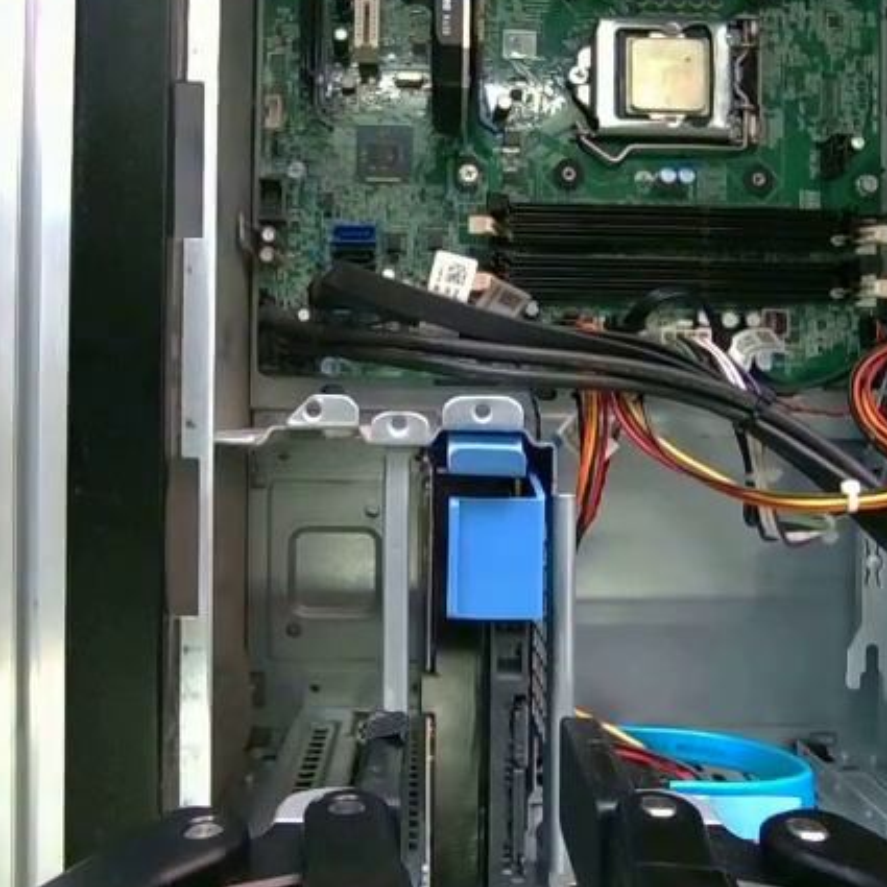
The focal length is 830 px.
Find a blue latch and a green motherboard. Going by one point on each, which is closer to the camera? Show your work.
Blue latch: at (495, 535), depth ≈ 17.3 cm
Green motherboard: at (362, 165), depth ≈ 31.8 cm
Compare the depths: 17.3 < 31.8
Answer: blue latch
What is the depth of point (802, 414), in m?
0.318
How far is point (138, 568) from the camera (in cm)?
15.9
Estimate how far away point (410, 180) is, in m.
0.319
